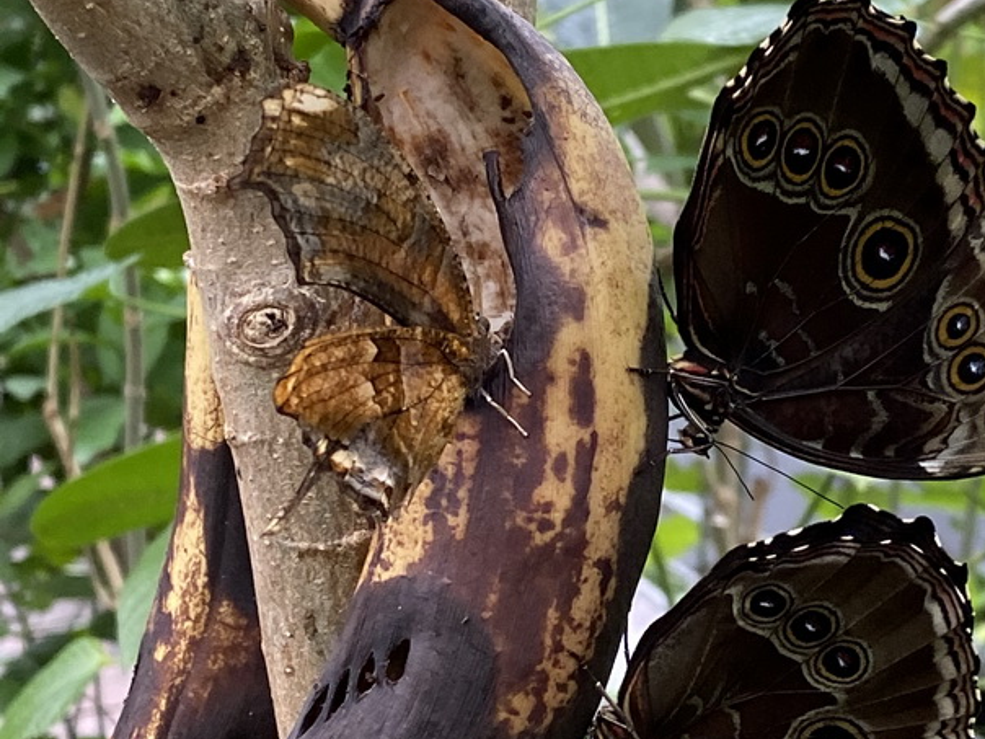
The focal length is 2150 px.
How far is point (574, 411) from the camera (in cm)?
33.1
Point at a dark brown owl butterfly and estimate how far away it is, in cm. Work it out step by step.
Location: (863, 268)
Edge pixels: (764, 44), (961, 475)
Size in pixels = sqrt((961 - 764)**2 + (475 - 44)**2) = 474 px
Real size ~ 8.2 cm
Depth = focal length * real size / size in pixels = 2150 * 8.2 / 474 = 37.2 cm
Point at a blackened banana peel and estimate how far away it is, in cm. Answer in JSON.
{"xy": [441, 563], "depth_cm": 32.4}
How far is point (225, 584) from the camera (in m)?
0.373
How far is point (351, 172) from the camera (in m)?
0.327
